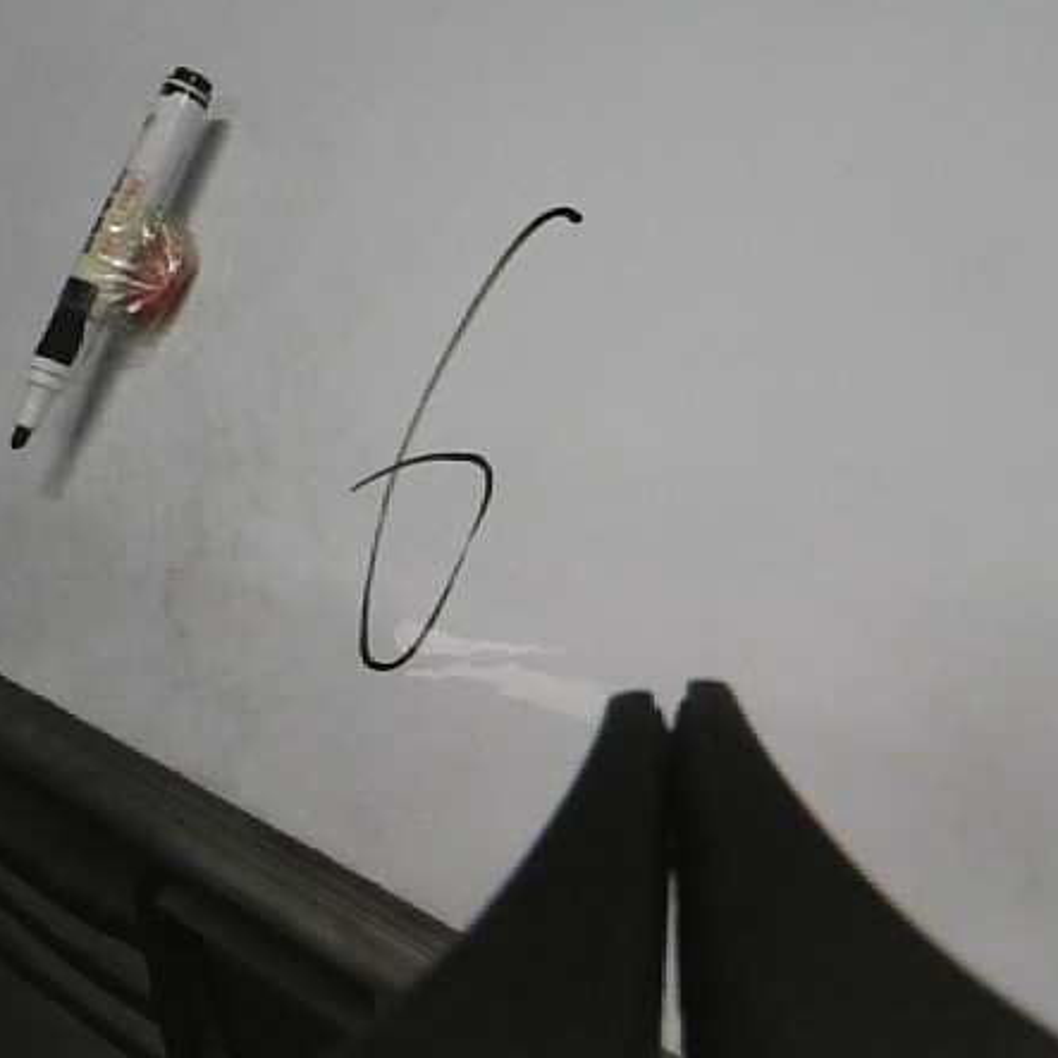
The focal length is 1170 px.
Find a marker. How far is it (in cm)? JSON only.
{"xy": [149, 180], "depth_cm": 40.3}
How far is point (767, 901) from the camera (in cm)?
7.6
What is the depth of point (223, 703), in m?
0.342
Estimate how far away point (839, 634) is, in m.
0.261
